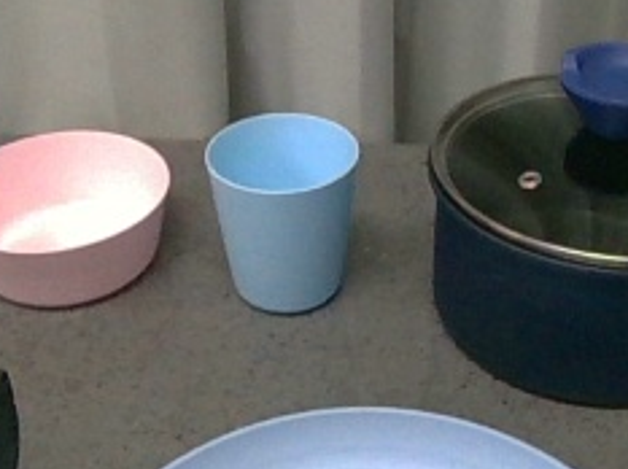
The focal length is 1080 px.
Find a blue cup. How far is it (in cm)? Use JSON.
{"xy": [278, 278], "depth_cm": 54.6}
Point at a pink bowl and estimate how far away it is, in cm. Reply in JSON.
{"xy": [52, 214], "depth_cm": 62.5}
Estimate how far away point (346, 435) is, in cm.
45.5
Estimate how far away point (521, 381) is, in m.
0.508
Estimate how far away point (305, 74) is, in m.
0.716
